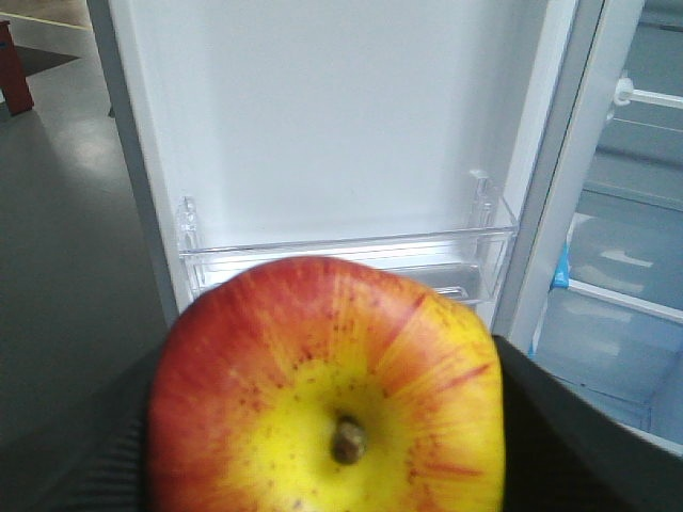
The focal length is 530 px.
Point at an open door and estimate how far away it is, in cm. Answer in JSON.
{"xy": [342, 118], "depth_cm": 45.6}
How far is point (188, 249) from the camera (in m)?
0.467
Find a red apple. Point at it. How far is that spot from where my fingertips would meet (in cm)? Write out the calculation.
Where the fingertips would meet: at (342, 368), depth ~ 12.0 cm
Red apple: at (326, 396), depth ~ 8.6 cm
Forward = object depth - fingertip depth = 8.6 - 12.0 = -3.4 cm
Right of the fingertips ~ -0.3 cm
Down from the fingertips ~ -0.4 cm
Total distance = sqrt(forward**2 + right**2 + down**2) = sqrt((-3.4)**2 + (-0.3)**2 + (-0.4)**2) = 3.4 cm
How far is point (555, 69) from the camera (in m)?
0.411
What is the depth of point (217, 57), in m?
0.403
